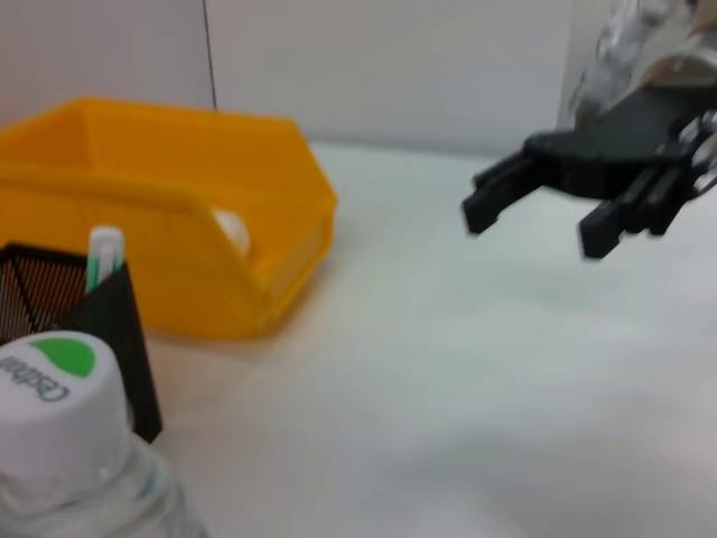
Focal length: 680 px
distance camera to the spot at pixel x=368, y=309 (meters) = 0.492
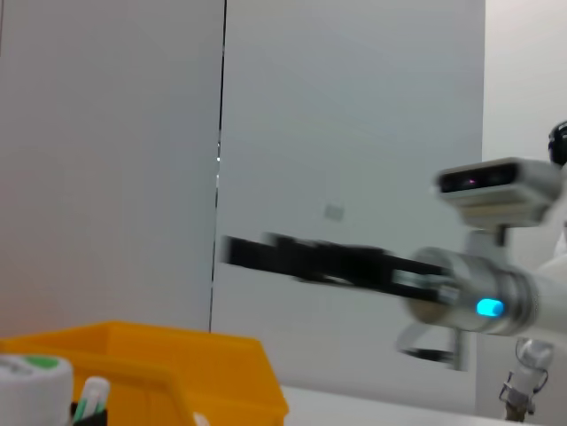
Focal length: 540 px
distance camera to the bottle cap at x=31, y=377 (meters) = 0.152
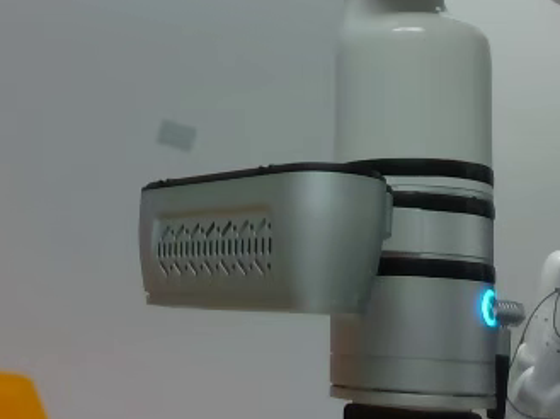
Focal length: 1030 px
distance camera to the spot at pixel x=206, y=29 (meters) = 0.813
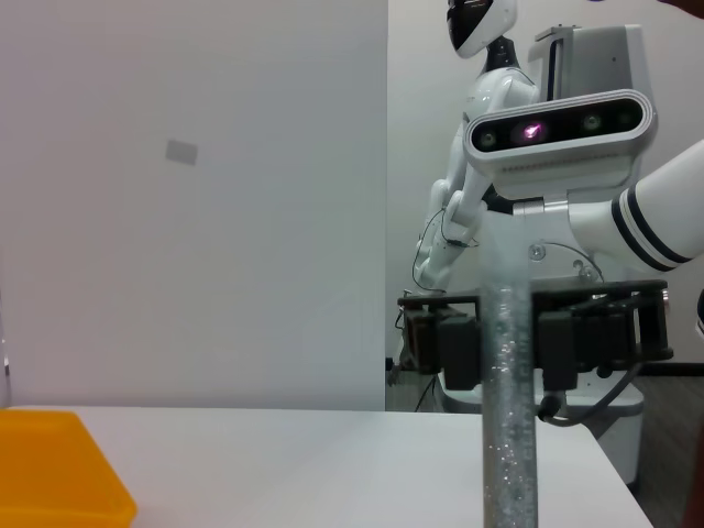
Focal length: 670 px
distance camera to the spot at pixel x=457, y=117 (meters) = 2.330
